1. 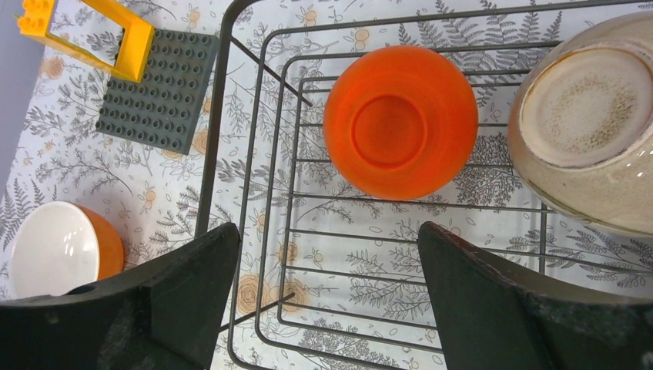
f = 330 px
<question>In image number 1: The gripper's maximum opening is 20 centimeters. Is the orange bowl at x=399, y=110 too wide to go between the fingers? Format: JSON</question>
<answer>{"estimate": false}</answer>
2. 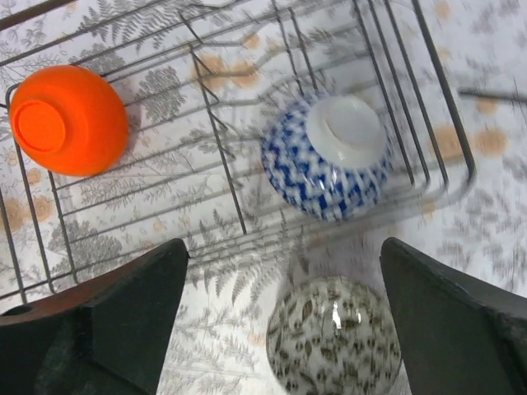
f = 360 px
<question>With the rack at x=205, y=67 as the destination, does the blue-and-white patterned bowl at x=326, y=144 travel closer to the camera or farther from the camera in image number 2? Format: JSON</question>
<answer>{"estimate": "farther"}</answer>
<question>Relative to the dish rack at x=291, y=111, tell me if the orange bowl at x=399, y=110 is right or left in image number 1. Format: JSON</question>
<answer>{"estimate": "right"}</answer>
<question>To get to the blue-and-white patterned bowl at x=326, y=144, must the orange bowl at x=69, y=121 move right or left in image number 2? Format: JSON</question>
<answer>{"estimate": "right"}</answer>
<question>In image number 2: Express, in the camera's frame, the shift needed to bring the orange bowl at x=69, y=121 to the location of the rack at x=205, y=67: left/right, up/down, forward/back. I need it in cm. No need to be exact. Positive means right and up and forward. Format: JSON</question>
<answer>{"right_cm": 11, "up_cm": 7, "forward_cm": 7}</answer>
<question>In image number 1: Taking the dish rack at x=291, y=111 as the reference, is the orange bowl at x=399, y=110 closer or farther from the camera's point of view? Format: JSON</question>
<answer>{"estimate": "closer"}</answer>
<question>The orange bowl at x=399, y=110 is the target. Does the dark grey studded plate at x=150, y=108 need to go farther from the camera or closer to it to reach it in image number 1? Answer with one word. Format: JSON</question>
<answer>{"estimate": "closer"}</answer>
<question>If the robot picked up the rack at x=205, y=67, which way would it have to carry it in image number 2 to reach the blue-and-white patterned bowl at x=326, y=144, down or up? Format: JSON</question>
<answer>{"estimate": "down"}</answer>
